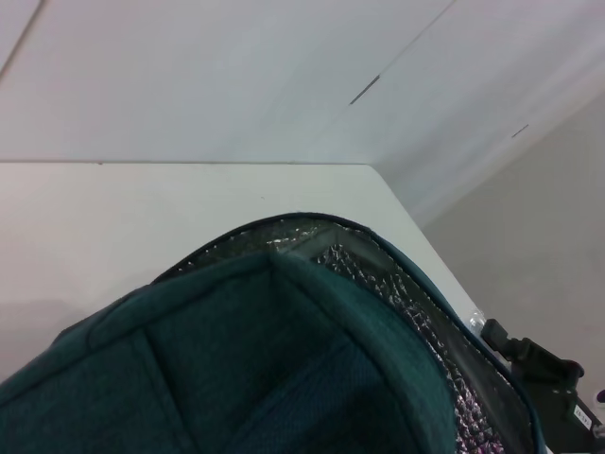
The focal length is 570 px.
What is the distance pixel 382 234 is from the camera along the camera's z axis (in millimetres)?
768

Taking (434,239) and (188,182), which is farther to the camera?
(434,239)

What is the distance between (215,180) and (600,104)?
4.056ft

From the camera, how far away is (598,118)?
4.751ft

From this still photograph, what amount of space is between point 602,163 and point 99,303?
1.423 metres

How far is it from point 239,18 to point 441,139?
0.638 metres

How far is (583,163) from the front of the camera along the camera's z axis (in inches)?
58.37

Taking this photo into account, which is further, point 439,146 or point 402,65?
point 439,146

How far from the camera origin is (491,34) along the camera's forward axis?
67.4cm

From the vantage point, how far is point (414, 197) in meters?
1.274

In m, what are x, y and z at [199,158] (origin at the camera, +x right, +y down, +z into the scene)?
(-0.092, -0.068, 0.552)

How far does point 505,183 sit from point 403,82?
102.9cm

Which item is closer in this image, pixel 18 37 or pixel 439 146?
pixel 18 37

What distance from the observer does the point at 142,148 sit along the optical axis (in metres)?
0.481

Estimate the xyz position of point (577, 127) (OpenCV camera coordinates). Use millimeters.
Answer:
(711, -259, 1474)

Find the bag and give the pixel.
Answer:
(285, 378)

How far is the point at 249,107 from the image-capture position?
515 mm

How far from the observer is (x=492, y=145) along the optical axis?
4.081 ft
